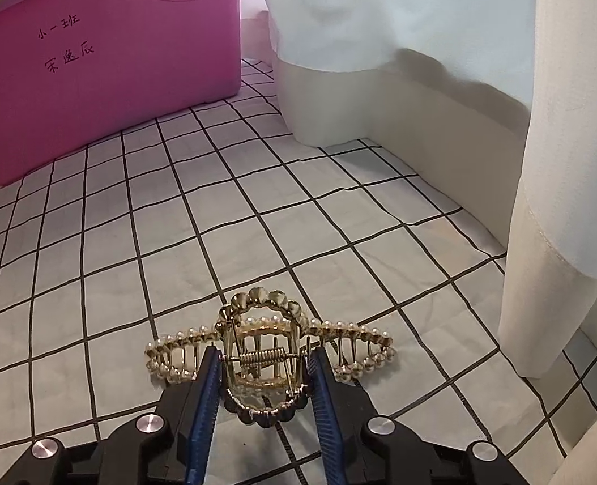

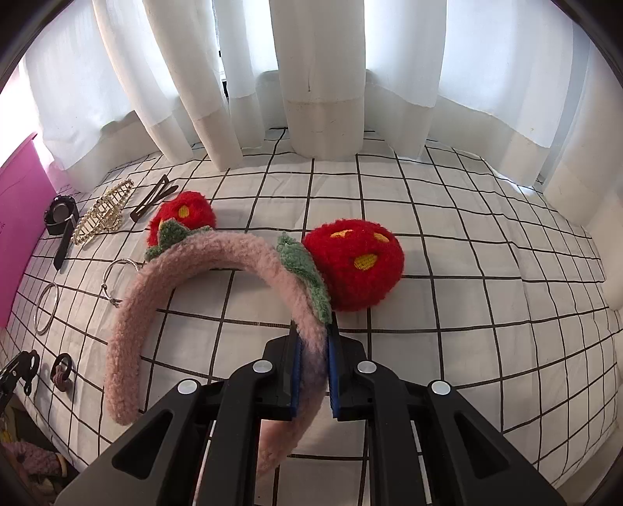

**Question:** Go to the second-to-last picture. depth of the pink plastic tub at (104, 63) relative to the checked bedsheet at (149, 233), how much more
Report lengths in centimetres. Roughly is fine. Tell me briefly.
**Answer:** The pink plastic tub at (104, 63) is farther by 4 centimetres.

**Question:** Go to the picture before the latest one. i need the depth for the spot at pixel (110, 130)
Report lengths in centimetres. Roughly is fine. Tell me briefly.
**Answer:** About 31 centimetres.

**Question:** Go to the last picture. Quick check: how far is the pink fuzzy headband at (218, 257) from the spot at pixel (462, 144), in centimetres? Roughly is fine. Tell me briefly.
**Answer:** Roughly 33 centimetres.

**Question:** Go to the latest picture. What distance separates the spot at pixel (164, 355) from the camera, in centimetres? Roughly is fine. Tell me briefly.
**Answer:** 13 centimetres from the camera.

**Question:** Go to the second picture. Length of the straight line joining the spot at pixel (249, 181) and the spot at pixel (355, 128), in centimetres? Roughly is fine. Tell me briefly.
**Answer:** That's roughly 12 centimetres.

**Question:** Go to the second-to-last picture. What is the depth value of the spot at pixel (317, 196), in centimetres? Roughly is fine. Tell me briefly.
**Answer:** Roughly 23 centimetres from the viewpoint.

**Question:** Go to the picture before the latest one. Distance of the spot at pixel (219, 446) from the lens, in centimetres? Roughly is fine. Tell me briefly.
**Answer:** Roughly 12 centimetres.

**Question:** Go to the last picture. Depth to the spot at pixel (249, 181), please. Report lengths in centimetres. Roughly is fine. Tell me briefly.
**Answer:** The depth is 22 centimetres.

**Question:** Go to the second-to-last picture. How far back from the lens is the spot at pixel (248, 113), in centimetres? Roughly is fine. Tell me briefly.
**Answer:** I'd say 33 centimetres.

